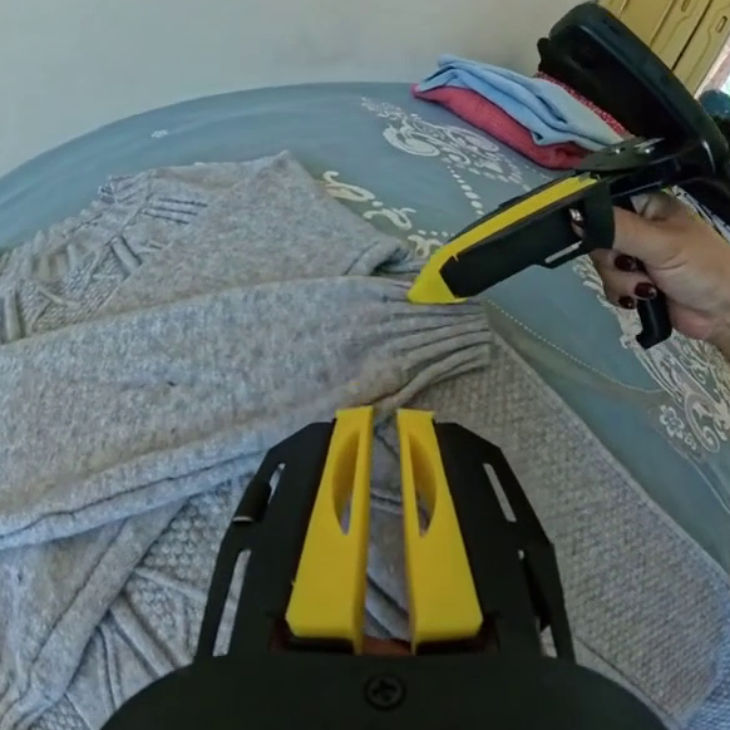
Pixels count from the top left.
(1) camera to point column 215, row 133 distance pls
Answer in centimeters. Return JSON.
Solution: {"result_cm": 34.9}
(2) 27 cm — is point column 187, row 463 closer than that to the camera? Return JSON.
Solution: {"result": true}
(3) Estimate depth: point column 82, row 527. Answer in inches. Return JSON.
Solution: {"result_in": 4.4}
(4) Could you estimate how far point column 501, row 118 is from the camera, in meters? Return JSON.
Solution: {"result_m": 0.445}
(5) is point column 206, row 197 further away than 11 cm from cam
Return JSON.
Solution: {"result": true}
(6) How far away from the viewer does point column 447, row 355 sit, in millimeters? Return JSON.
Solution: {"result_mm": 201}
